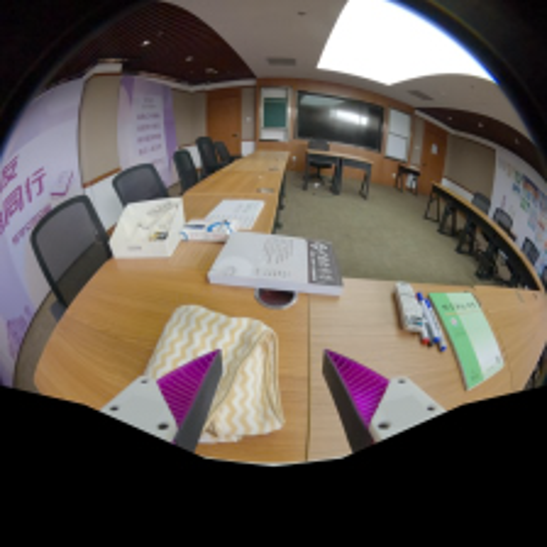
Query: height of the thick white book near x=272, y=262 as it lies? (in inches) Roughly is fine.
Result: 1 inch
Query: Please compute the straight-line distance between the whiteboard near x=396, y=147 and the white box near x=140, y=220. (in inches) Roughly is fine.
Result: 242 inches
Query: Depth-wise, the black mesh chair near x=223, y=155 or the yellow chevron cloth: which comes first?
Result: the yellow chevron cloth
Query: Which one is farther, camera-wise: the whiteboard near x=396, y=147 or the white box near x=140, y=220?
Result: the whiteboard
